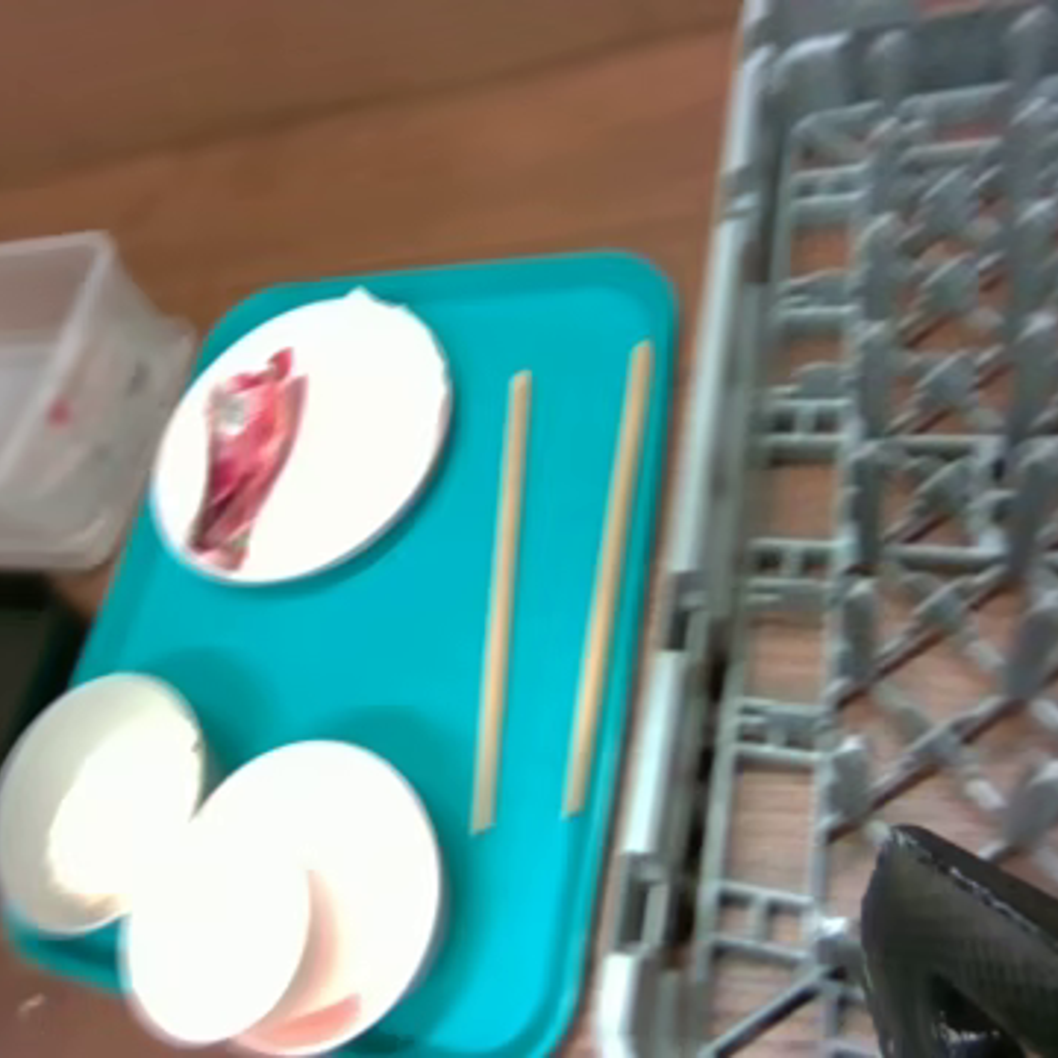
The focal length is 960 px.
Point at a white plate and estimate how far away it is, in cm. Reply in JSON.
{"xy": [365, 351], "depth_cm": 55.9}
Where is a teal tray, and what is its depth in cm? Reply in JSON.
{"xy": [333, 656], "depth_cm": 48.8}
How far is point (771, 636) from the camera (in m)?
0.402
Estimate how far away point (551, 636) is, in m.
0.444
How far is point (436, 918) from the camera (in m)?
0.374
